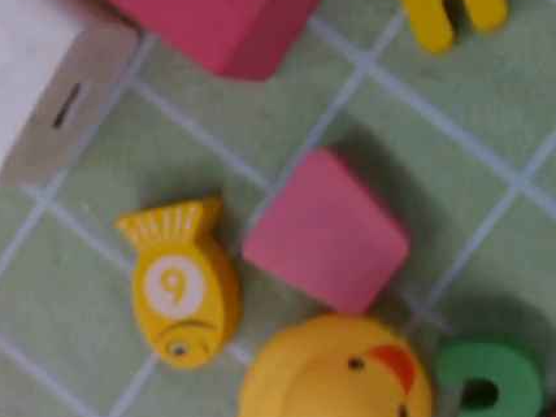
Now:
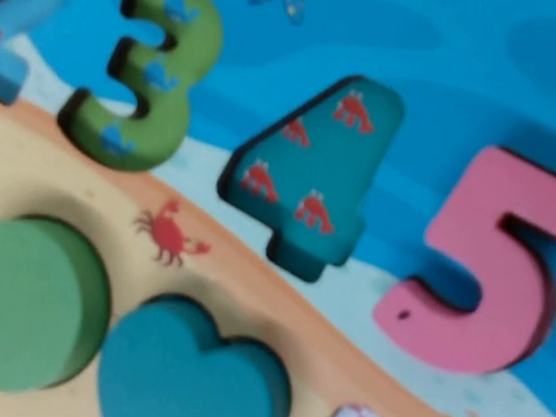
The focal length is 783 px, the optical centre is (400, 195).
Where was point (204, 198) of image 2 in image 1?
out of view
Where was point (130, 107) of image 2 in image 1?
out of view
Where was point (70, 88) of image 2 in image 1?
out of view
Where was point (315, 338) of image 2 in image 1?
out of view
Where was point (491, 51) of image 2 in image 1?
out of view
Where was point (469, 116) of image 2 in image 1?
out of view
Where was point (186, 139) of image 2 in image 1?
out of view
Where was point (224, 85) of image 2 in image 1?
out of view
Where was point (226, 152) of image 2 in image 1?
out of view
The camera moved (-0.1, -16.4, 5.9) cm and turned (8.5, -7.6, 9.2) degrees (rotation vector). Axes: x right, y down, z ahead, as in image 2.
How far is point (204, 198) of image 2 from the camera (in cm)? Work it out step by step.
Match in image 1: out of view, so can't triangulate
Depth by eye ≈ 16.0 cm
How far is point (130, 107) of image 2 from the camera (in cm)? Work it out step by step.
Match in image 1: out of view, so can't triangulate
Depth by eye ≈ 16.5 cm
